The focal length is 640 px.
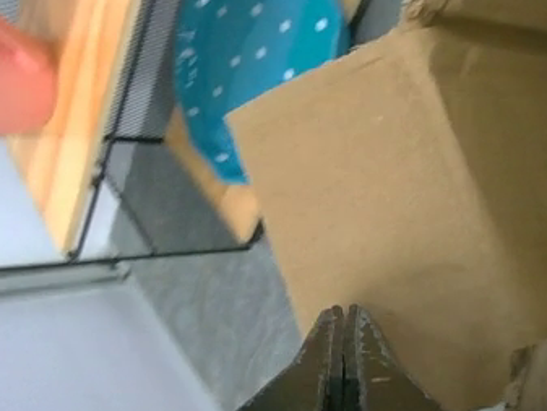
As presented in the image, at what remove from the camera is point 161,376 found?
2.307 feet

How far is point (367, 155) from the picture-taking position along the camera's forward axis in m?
0.155

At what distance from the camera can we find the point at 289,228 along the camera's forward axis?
16.6 cm

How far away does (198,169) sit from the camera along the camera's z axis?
59.7 cm

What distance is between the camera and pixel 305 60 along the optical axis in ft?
1.523

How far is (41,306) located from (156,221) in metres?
0.191

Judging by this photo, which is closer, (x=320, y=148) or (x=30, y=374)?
(x=320, y=148)

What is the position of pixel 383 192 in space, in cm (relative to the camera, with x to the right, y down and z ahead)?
(2.7, -0.3, 15.2)

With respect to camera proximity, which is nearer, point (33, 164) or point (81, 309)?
point (33, 164)

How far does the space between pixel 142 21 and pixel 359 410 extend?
33.4 cm

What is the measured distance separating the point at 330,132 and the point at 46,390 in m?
0.592

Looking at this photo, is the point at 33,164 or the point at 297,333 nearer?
the point at 33,164

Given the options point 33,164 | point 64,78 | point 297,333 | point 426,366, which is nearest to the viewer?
point 426,366

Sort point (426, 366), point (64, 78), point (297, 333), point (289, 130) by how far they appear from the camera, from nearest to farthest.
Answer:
1. point (426, 366)
2. point (289, 130)
3. point (64, 78)
4. point (297, 333)

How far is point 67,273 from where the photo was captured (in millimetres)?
790

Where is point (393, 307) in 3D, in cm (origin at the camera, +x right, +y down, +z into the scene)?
(2.9, 2.4, 14.8)

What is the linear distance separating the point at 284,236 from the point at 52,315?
0.641 metres

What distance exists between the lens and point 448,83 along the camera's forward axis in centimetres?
15.1

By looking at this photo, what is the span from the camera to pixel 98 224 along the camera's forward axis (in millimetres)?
782

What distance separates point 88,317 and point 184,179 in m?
0.247

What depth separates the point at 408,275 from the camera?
0.484 ft

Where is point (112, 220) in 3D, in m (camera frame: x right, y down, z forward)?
(-0.186, 0.018, 0.774)

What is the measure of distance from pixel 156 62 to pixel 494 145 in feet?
1.643
